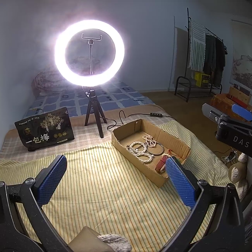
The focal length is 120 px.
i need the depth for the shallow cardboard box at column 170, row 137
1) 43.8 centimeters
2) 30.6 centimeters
1) 43.8 centimeters
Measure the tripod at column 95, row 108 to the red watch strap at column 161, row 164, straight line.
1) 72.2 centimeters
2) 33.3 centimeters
2) 33.3 centimeters
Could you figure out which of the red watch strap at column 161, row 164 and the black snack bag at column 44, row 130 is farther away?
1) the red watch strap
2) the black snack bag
2) the black snack bag
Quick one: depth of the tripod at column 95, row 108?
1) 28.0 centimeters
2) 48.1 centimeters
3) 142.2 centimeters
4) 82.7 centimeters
2) 48.1 centimeters
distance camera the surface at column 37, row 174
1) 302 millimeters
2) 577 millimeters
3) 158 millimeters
1) 302 millimeters
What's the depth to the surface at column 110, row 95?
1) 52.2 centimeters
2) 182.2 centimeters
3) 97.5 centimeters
3) 97.5 centimeters
